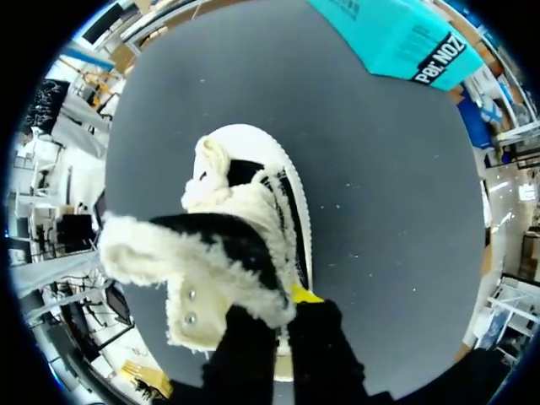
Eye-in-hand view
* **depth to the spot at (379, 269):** 17 centimetres
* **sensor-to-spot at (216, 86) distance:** 18 centimetres
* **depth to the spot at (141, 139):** 19 centimetres
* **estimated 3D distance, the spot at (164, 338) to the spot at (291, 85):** 41 centimetres
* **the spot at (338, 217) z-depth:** 18 centimetres
